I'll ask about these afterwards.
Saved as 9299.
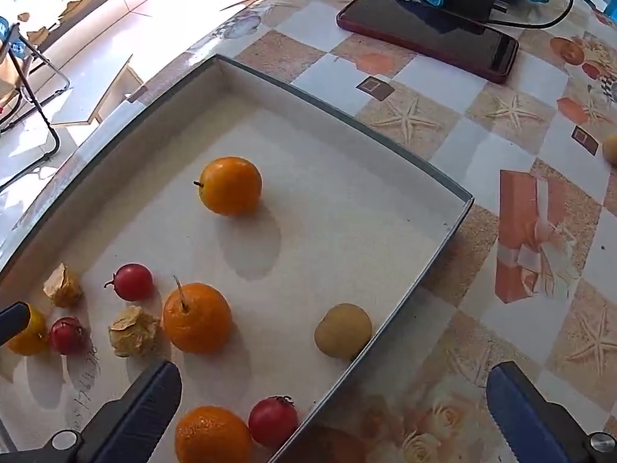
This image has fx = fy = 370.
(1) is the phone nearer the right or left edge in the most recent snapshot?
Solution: right
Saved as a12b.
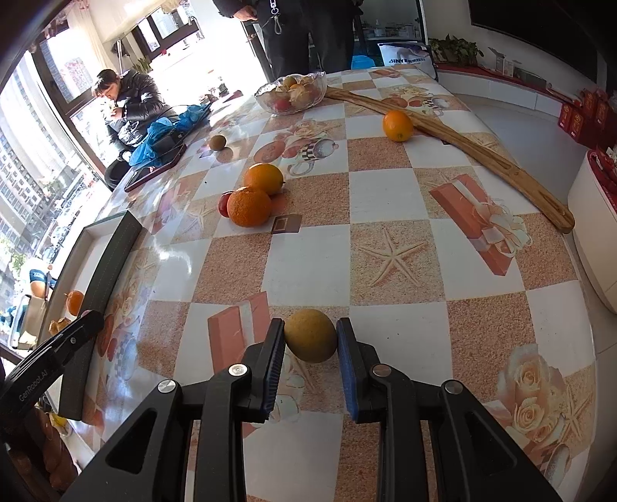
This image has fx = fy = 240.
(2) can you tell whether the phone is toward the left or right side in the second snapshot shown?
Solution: left
